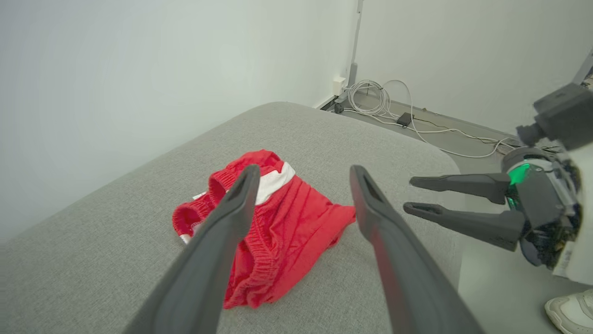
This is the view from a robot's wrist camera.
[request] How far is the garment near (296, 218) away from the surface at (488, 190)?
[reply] 0.178 m
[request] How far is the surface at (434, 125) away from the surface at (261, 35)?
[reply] 0.955 m
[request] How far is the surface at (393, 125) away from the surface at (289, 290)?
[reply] 1.106 m
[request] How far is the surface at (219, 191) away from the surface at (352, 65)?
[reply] 1.307 m
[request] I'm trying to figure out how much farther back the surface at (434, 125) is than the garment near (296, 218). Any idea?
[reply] 0.914 m
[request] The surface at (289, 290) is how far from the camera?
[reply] 0.216 m
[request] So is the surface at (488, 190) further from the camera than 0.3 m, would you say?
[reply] no
